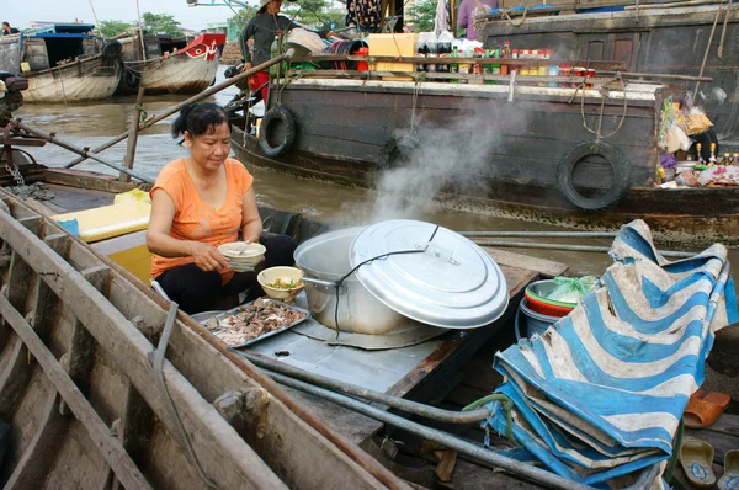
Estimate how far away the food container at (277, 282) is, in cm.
307.2
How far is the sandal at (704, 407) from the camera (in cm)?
271.3
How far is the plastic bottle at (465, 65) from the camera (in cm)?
746.5
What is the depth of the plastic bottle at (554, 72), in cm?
688.3
